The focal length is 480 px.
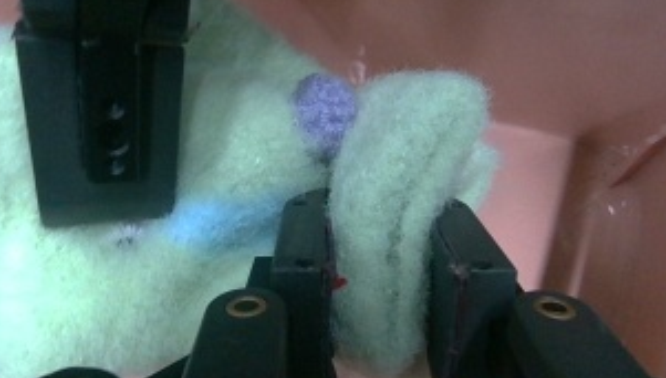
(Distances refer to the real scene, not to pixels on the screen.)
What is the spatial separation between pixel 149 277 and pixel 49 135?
0.105 ft

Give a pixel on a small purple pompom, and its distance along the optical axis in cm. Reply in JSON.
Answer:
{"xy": [324, 118], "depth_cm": 10.1}

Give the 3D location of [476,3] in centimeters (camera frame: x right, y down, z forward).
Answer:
(3.6, -4.6, 12.3)

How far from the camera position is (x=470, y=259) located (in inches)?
2.95

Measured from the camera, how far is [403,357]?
0.086 metres

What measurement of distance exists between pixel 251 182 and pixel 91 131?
0.117 feet

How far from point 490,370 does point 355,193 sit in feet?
0.126

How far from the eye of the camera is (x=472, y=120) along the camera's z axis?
0.094m

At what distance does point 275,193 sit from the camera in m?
0.099

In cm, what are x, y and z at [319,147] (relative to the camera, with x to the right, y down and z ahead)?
(-0.3, -0.9, 10.2)

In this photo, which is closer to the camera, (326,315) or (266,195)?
(326,315)

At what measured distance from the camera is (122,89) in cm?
6.4

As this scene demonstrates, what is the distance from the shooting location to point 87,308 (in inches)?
3.24

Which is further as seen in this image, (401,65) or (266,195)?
(401,65)

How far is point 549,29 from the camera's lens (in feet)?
0.398

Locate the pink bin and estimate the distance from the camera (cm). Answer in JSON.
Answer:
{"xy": [636, 85], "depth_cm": 12.4}

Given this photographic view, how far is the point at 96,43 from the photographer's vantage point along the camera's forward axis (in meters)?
0.069

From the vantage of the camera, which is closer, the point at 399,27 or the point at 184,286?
the point at 184,286

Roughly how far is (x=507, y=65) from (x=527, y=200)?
0.153 feet
